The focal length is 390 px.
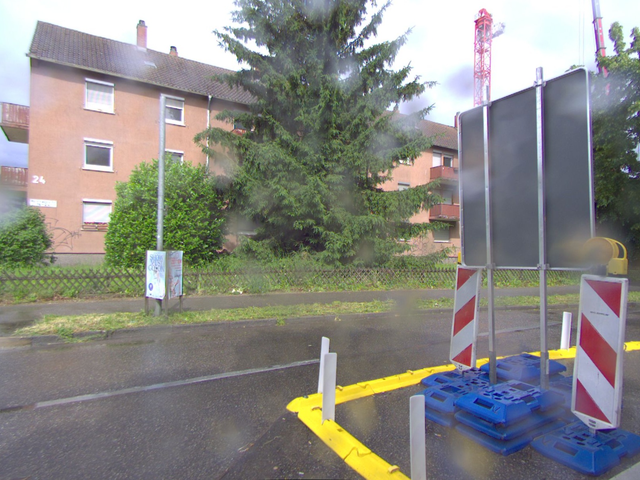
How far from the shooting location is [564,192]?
3.44 m

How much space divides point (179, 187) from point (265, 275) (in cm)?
641

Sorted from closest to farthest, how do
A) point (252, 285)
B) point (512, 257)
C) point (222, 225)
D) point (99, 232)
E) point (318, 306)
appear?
point (512, 257) → point (318, 306) → point (252, 285) → point (222, 225) → point (99, 232)

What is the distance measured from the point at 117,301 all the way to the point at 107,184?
1195 cm

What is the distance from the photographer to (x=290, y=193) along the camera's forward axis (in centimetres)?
1432

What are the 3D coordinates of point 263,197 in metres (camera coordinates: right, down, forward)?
(-2.15, -1.54, 14.72)

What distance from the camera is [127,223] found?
15091 mm

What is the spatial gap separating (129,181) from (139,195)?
1.40m

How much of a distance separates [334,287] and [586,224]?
959 inches

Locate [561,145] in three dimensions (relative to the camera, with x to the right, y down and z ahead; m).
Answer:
(2.07, -0.77, 3.45)

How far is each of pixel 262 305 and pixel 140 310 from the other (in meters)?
2.53

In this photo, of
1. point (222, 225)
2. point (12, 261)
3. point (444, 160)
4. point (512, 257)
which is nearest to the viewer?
point (512, 257)

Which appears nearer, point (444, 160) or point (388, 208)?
point (388, 208)

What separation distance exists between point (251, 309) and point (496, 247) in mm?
5302

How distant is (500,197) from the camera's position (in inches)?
153

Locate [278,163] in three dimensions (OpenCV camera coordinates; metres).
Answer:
(-1.48, -2.64, 14.04)

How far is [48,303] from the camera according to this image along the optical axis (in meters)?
8.56

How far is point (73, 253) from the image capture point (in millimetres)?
18158

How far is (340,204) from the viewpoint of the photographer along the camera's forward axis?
54.7ft

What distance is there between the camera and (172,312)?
7.39 m

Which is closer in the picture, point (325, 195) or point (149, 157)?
point (325, 195)

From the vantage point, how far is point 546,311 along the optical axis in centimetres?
320
